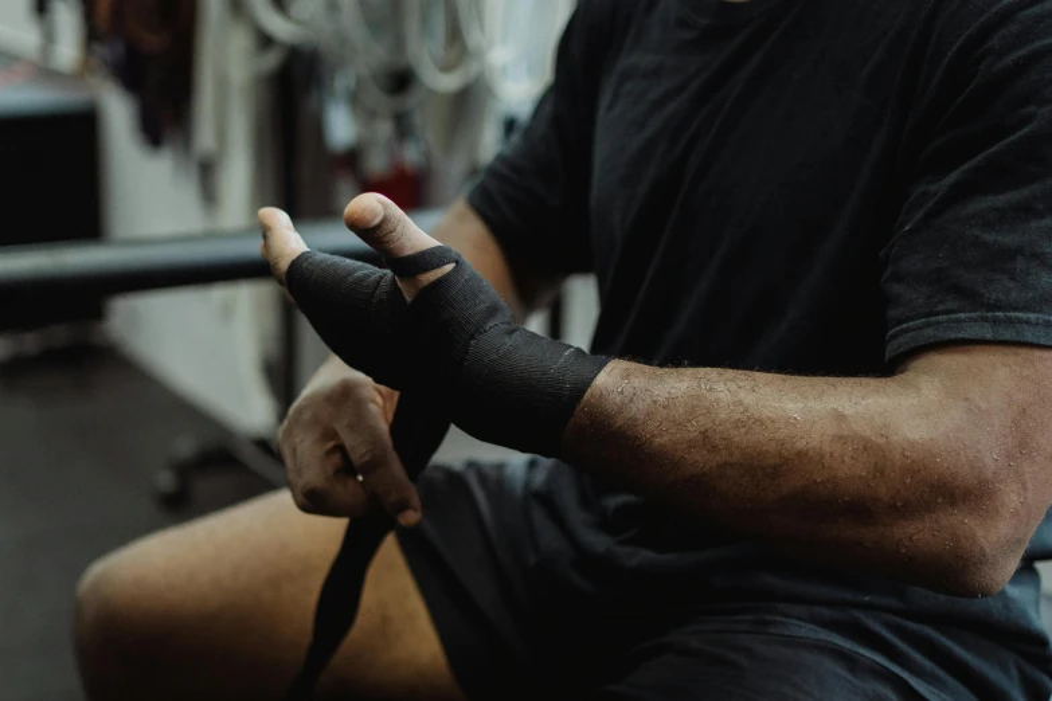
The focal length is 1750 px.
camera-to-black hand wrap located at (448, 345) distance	93.2cm
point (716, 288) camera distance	108.6cm
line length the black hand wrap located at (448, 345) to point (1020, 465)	30.8cm
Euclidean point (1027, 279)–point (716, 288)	21.5cm
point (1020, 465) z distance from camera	92.3cm
